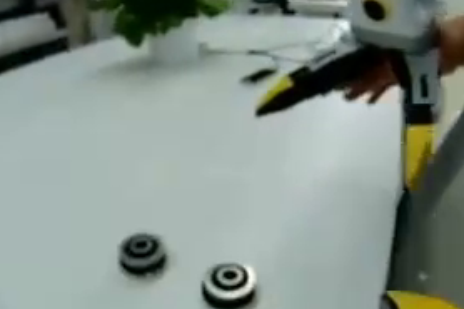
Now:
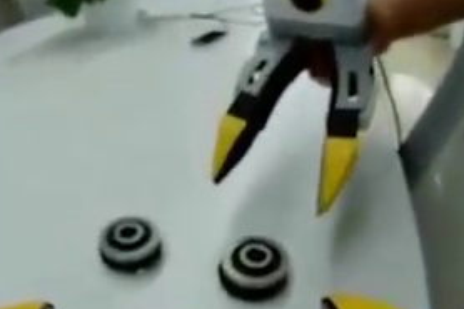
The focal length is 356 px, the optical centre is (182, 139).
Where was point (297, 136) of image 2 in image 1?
[309, 179]
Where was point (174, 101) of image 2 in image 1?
[211, 137]
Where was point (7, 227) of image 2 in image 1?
[54, 230]
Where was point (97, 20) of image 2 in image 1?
[159, 51]
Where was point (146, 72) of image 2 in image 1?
[194, 107]
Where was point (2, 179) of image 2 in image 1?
[56, 191]
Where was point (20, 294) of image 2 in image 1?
[54, 281]
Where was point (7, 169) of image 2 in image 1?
[61, 183]
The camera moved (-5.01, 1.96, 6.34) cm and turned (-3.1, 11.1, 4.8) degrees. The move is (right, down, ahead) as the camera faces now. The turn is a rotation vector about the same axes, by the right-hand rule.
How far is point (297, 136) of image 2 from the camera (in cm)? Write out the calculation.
Same point in image 1: (309, 179)
Lens distortion: too large to triangulate
Depth ≈ 36.9 cm
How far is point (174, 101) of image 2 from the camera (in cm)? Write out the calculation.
Same point in image 1: (211, 137)
Lens distortion: small
Corrected for the turn = (211, 137) rotated by (3.1, -11.1, -4.8) degrees = (141, 118)
Shift in x = 141 - 174 = -33 px
Pixels from centre = 141 - 182 = -41 px
Depth = (focal length * move right - pixels from centre * move ahead) / shift = (356 * (-5.01) - (-41) * 6.34) / (-33) = (-1783.56 - (-259.94)) / (-33) = -1523.62 / (-33) = 46.2 cm
